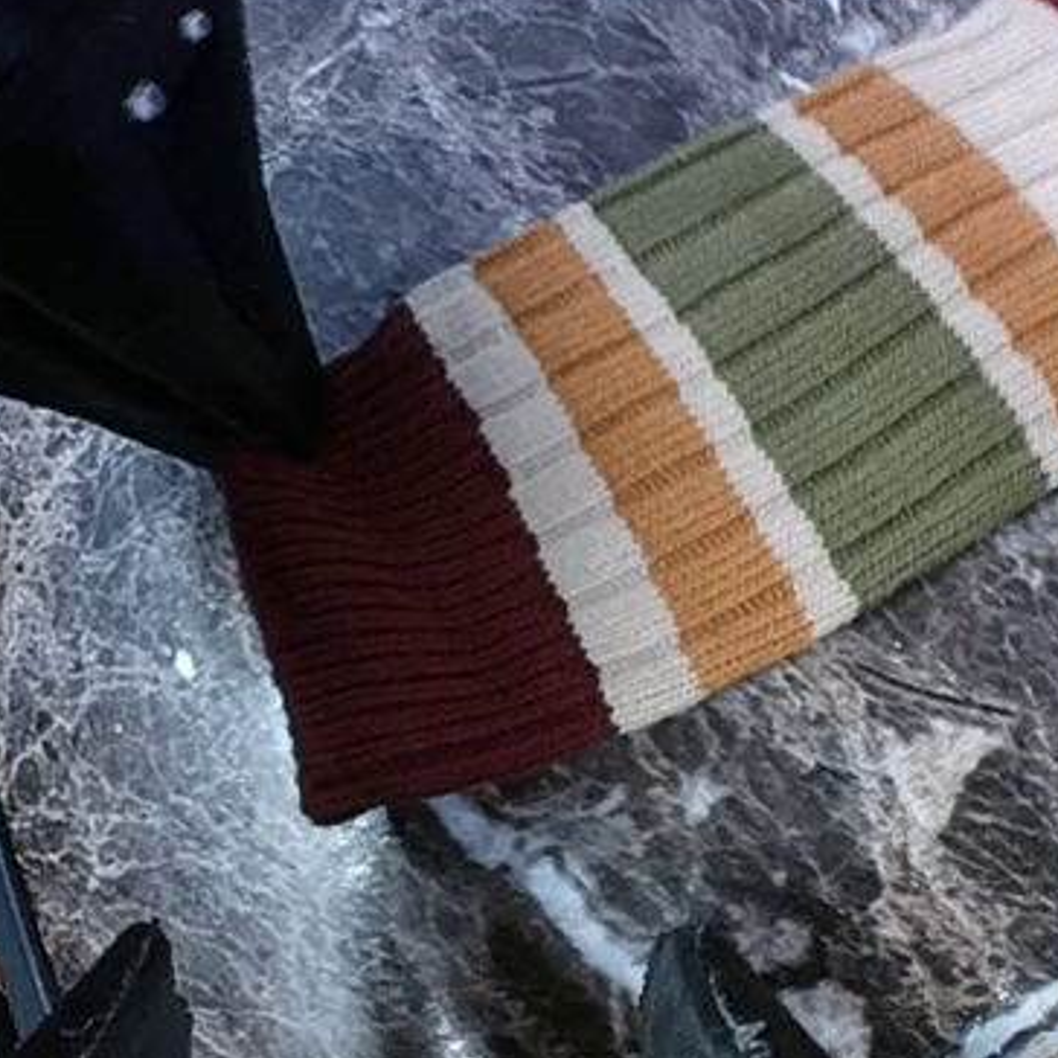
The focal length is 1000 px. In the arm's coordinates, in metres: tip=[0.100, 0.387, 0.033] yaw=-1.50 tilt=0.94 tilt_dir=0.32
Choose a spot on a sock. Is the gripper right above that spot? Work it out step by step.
Sock: pixel (667, 434)
Spot straight below the gripper: (486, 968)
Gap right in the picture: about 0.029 m
Gap up in the picture: about 0.068 m
Picture right, in the arm's axes = (cos(yaw), sin(yaw)) = (cos(-1.50), sin(-1.50)) = (0.071, -0.997)
Picture up, in the arm's axes = (-sin(yaw), cos(yaw)) = (0.997, 0.071)
Move = gap right * picture right + gap up * picture up = 0.029 * (0.071, -0.997) + 0.068 * (0.997, 0.071) = (0.070, -0.024) m
Goal = tip + move = (0.100, 0.387) + (0.070, -0.024) = (0.170, 0.363) m
Distance to move = sqrt(0.070^2 + (-0.024)^2) = 0.074 m
Lined up (within 0.02 m)? 0.074 >= 0.02, so no
